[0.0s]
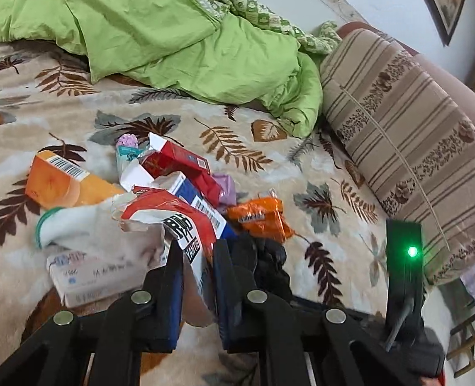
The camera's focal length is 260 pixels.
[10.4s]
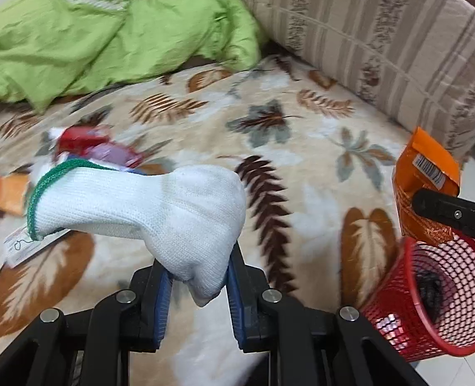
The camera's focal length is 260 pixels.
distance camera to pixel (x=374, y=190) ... 13.2 inches
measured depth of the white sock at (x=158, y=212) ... 3.5 inches
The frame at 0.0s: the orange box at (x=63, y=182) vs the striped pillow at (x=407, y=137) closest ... The orange box
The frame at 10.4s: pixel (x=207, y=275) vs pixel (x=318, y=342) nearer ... Pixel (x=318, y=342)
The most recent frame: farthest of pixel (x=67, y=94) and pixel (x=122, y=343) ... Pixel (x=67, y=94)
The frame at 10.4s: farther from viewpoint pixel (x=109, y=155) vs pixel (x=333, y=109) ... Pixel (x=333, y=109)
